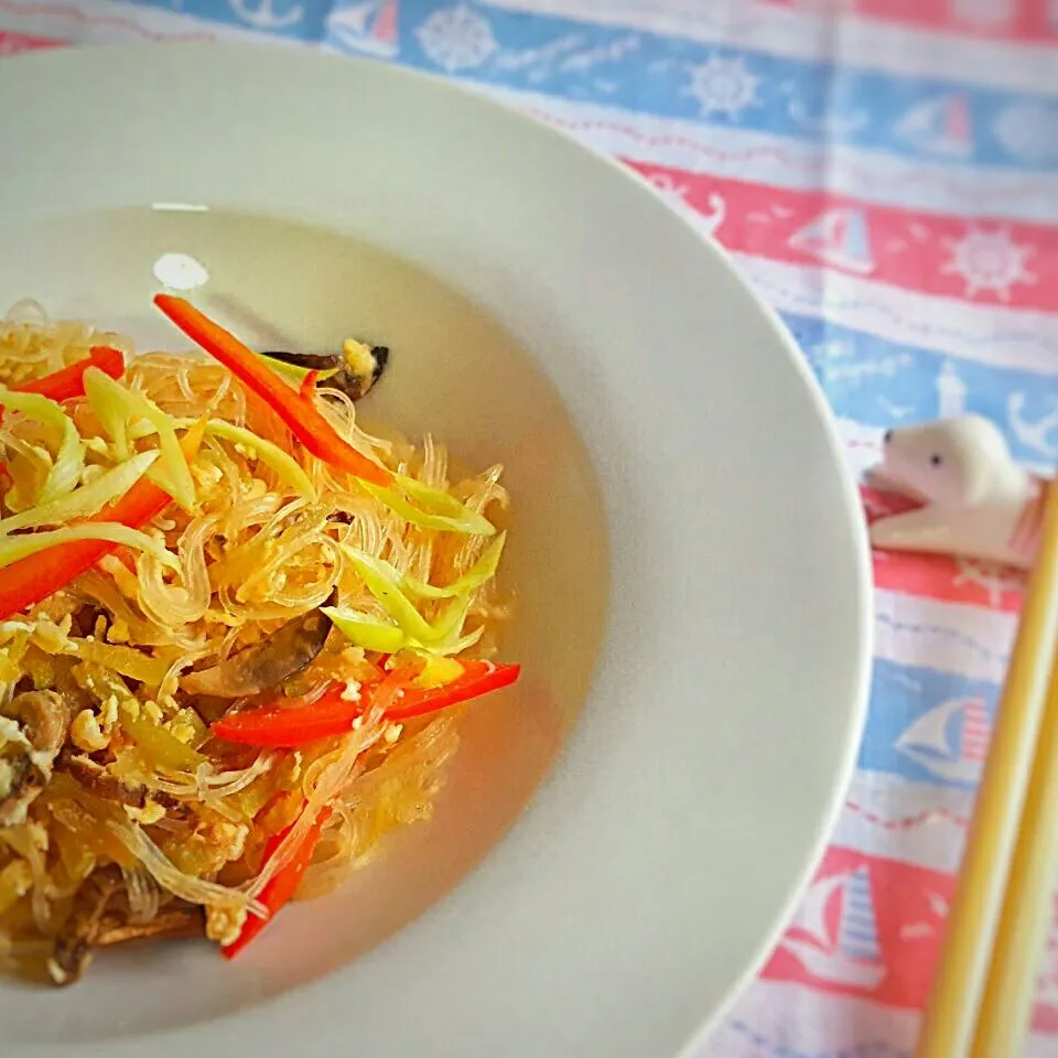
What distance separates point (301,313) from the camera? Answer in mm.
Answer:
390mm from the camera.
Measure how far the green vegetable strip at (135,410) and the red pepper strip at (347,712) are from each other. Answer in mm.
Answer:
It comes to 71mm.
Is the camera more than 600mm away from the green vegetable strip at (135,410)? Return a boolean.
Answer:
false
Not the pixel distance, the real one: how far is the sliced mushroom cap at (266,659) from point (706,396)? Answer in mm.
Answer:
About 102mm apart.
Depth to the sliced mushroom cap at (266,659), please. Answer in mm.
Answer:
330mm.
